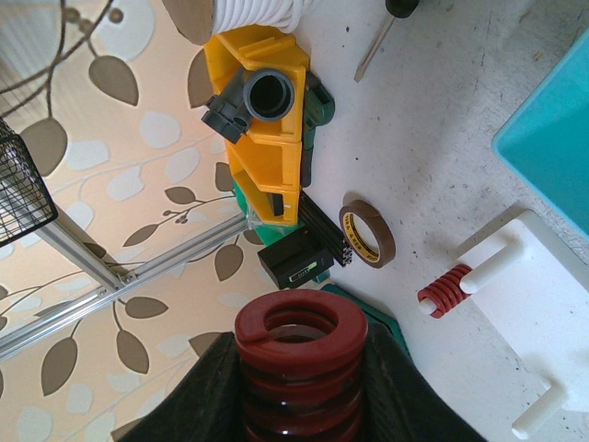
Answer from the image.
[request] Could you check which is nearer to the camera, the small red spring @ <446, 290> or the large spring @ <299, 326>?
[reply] the large spring
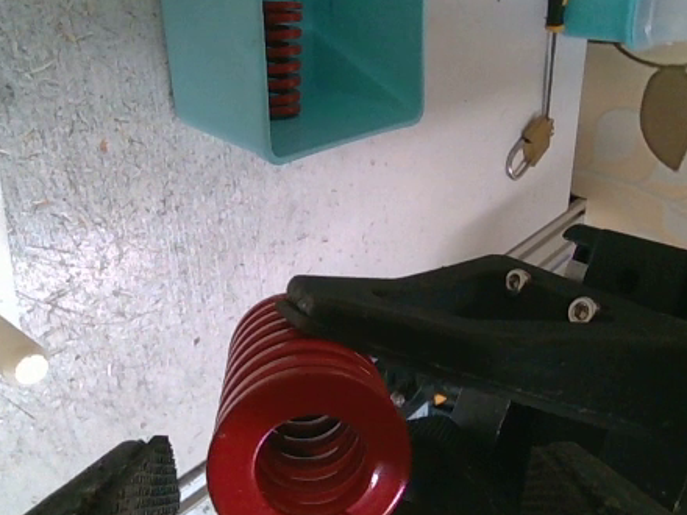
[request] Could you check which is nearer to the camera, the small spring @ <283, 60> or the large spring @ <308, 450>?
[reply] the large spring
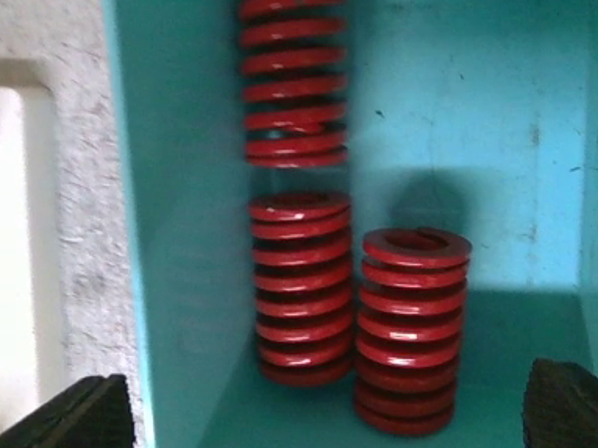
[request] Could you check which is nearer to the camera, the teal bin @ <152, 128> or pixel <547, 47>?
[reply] the teal bin @ <152, 128>
